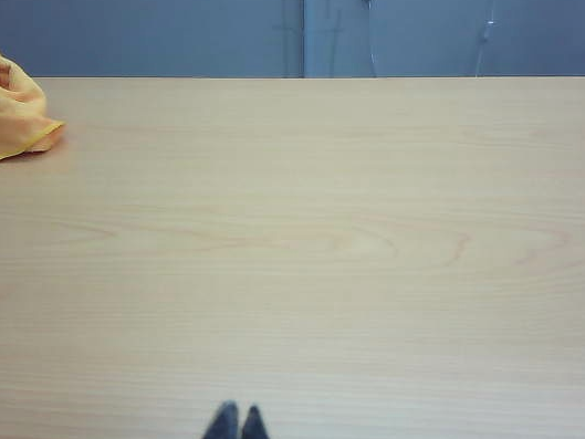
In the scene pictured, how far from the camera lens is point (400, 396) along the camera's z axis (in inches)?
10.20

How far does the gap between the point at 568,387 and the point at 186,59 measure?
1.843m

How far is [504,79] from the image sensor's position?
0.673m

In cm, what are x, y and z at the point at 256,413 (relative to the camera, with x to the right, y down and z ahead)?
(-1.8, 9.7, 25.2)

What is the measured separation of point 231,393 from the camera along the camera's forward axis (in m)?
0.262

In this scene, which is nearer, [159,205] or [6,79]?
[159,205]

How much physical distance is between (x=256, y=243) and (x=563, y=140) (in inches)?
13.49

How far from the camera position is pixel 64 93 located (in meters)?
0.661

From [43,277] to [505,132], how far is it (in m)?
0.455

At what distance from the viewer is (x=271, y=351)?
286 millimetres

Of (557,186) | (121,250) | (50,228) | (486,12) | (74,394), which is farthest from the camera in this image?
(486,12)

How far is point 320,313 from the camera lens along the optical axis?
0.310 meters

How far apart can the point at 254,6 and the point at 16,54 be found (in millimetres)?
926

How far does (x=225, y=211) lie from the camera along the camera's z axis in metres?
0.411

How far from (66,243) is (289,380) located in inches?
8.31

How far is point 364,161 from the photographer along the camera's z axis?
1.573ft

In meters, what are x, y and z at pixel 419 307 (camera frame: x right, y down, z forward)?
(0.079, 0.055, 0.313)

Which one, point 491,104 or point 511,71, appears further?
point 511,71

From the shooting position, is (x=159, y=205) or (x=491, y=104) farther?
(x=491, y=104)

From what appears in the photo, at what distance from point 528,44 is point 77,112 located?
65.28 inches

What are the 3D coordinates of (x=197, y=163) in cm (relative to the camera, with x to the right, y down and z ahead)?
(-9.2, -5.4, 48.4)

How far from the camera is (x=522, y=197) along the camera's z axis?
0.421 metres

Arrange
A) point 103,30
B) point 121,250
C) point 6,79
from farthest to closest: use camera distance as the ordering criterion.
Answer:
point 103,30, point 6,79, point 121,250
